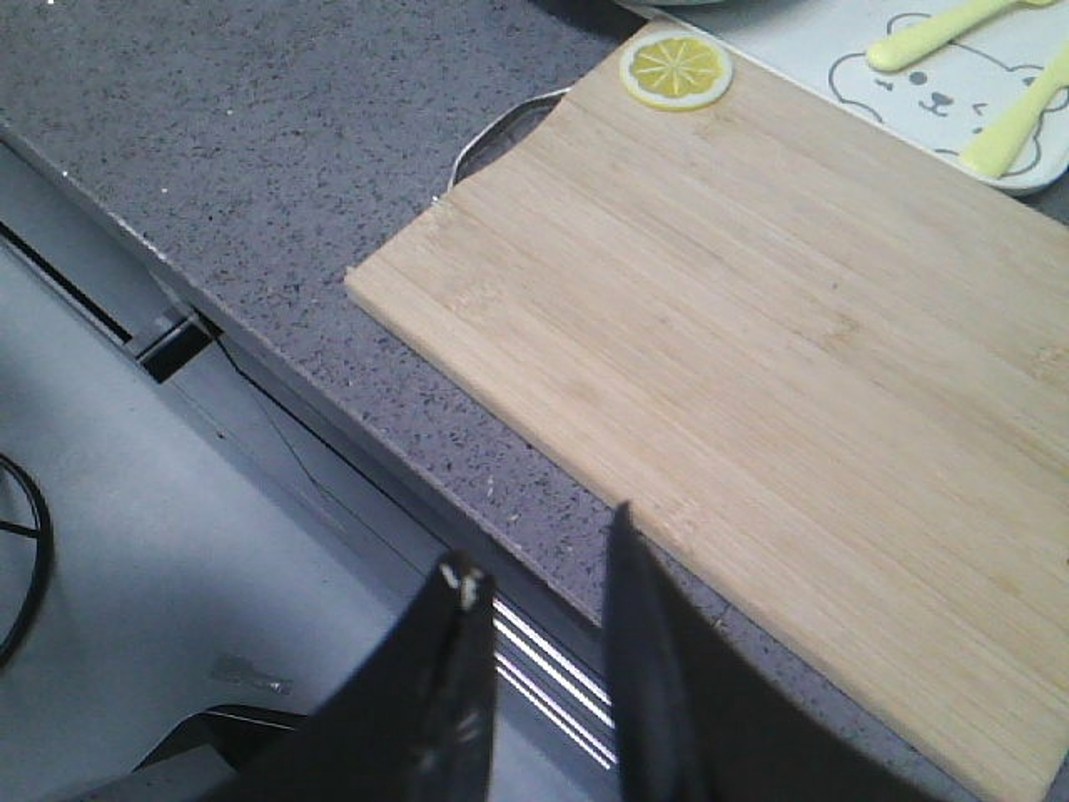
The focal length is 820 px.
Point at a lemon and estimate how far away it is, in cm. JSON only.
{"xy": [677, 71], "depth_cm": 42.8}
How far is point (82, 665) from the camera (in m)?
1.119
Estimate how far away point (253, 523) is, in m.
1.213
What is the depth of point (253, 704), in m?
1.095
